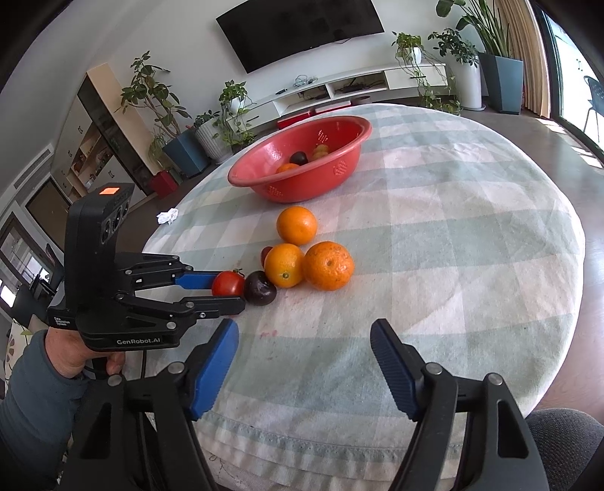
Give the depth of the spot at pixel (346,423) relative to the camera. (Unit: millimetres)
111

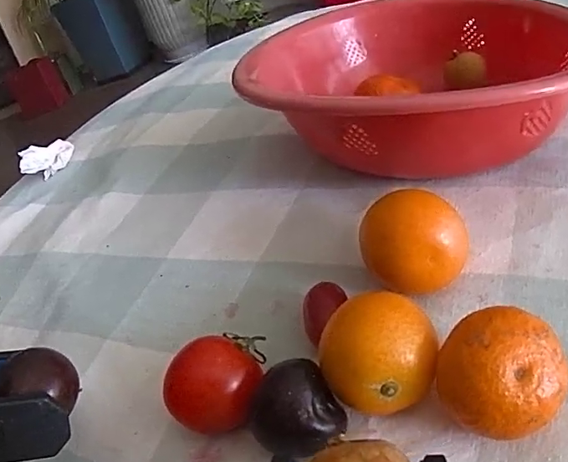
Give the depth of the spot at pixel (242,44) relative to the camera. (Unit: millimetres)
526

